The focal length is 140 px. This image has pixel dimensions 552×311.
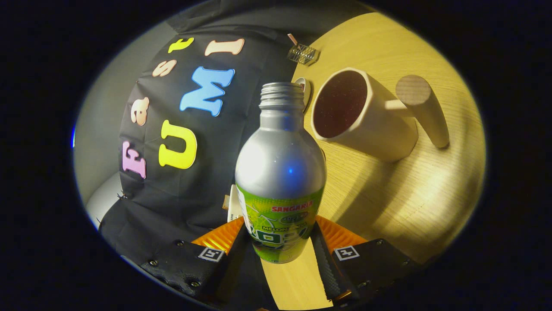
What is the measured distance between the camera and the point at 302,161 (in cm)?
7.9

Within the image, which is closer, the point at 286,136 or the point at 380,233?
the point at 286,136

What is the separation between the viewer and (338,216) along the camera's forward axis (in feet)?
0.663

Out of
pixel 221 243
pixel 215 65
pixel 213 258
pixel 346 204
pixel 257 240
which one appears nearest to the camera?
pixel 213 258

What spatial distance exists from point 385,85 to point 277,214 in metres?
0.247

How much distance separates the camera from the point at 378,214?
0.135 meters

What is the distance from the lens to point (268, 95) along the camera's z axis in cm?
7.8

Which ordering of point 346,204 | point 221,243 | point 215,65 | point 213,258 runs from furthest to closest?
point 215,65 → point 346,204 → point 221,243 → point 213,258

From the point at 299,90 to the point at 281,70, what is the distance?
819mm

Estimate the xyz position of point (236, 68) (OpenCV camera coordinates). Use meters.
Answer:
(-0.255, -0.628, 0.626)

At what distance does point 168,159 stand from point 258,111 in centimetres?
67.1

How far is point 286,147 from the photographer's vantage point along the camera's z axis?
0.259ft

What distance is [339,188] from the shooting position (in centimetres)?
22.0

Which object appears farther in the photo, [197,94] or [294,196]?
[197,94]

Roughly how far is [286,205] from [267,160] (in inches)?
1.27

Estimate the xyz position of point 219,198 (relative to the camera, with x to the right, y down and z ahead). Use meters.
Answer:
(-0.389, 0.277, 0.819)

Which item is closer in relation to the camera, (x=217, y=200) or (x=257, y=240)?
(x=257, y=240)

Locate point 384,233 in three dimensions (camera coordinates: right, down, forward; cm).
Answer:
(12.9, 10.2, 11.5)

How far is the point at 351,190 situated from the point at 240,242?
0.175m

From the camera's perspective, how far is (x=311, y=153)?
83 millimetres

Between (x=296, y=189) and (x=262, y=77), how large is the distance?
2.722 ft

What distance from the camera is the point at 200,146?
28.37 inches

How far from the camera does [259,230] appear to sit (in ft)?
0.320
